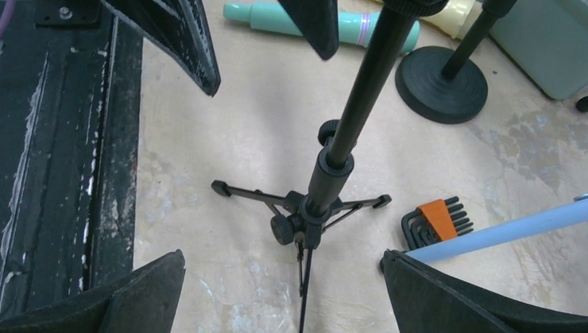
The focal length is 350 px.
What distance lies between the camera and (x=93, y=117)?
0.35 metres

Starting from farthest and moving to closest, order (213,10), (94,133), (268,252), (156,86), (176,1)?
(213,10) > (156,86) > (94,133) > (268,252) > (176,1)

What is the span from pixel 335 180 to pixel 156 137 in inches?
9.62

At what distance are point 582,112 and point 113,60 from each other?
1.866ft

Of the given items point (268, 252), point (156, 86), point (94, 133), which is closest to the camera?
point (268, 252)

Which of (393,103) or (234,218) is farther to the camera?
(393,103)

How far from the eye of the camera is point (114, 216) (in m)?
0.31

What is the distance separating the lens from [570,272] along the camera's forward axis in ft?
1.08

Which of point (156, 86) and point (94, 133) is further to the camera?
point (156, 86)

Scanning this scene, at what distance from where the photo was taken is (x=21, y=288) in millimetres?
271

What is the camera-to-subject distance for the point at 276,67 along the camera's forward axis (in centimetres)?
41.3

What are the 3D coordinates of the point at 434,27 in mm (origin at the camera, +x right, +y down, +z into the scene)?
(189, -188, 471)

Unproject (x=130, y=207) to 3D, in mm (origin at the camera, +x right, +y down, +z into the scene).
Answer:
(-153, 39, 319)

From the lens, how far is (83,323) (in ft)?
0.23

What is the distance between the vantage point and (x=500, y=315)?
0.233ft

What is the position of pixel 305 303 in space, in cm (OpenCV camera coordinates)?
(1.0, 11.6, 28.7)

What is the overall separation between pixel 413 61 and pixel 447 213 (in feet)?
0.62

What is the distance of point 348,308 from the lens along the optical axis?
0.966 feet

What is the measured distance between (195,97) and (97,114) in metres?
0.10

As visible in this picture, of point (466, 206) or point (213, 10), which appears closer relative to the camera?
point (466, 206)

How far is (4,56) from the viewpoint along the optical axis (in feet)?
1.22

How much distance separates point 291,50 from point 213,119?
0.14m

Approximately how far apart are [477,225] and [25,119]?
1.525ft
